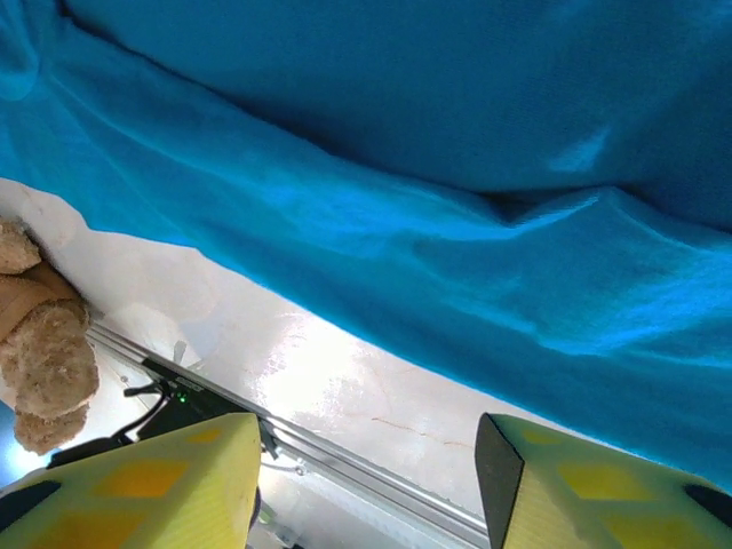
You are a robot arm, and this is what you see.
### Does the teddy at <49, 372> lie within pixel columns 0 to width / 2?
yes

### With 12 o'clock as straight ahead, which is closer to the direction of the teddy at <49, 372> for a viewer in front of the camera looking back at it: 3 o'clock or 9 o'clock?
3 o'clock

